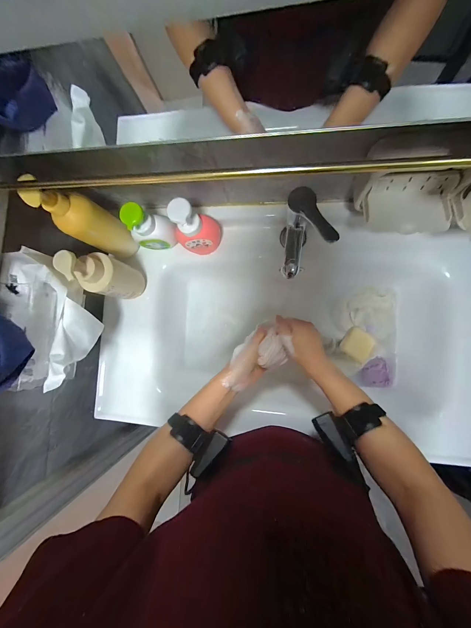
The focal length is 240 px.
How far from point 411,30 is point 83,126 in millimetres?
545

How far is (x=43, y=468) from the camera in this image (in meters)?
0.508

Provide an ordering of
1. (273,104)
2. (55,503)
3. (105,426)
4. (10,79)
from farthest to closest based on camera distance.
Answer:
(105,426) → (55,503) → (273,104) → (10,79)

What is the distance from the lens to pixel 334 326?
591mm

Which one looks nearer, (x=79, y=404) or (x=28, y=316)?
(x=28, y=316)

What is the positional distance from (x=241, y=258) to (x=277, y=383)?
334 millimetres

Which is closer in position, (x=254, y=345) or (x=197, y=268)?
(x=254, y=345)

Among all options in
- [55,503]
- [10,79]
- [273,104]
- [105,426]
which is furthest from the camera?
[105,426]

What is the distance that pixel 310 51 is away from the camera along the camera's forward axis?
0.402 m

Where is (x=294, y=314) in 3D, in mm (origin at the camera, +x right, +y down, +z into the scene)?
(152, 1, 618)

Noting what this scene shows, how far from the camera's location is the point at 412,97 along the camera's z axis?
48.5 centimetres

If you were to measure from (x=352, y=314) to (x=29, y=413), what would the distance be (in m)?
0.740

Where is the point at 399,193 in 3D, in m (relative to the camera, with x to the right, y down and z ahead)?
(0.254, -0.186, 0.369)

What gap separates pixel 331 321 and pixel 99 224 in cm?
55.6

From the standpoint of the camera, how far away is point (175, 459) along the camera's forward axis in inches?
14.06

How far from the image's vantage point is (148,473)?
0.326m

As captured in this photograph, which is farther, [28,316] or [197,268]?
[197,268]

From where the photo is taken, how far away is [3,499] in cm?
44.5

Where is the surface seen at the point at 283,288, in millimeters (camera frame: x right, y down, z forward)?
(124, -65, 615)

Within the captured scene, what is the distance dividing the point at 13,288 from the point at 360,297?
70.2 cm

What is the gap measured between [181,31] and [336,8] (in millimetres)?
245

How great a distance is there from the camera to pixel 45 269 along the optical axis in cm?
39.7

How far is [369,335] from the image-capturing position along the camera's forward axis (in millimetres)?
577
